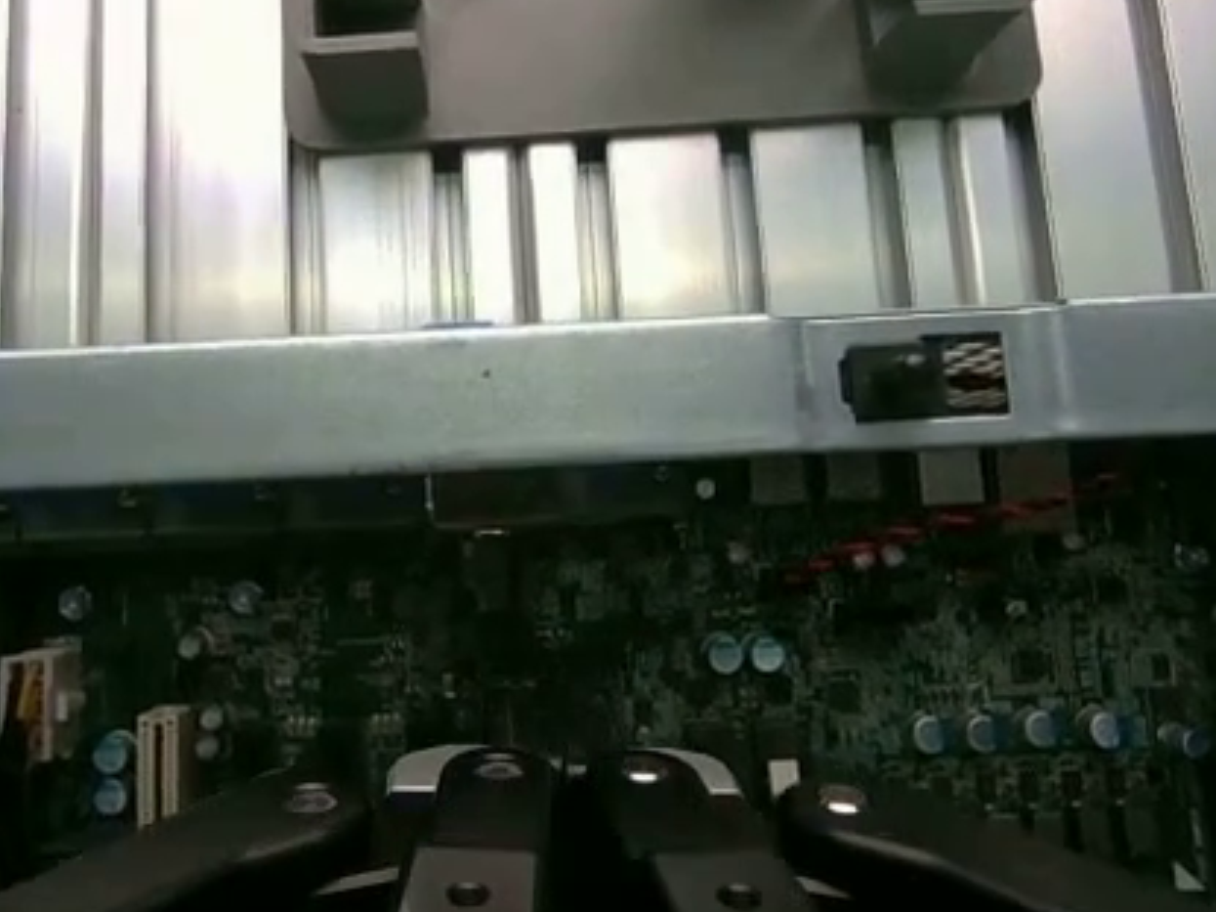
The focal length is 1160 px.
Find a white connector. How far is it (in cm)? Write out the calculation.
Position in the image: (42, 684)
Edge pixels: (35, 649), (43, 760)
Size in pixels = sqrt((43 - 35)**2 + (760 - 649)**2) = 111 px
Real size ~ 2.4 cm
Distance from the camera = focal length * real size / size in pixels = 1160 * 2.4 / 111 = 25.1 cm
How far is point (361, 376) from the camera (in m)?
0.14
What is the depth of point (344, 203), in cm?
32.3
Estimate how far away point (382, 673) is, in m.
0.28
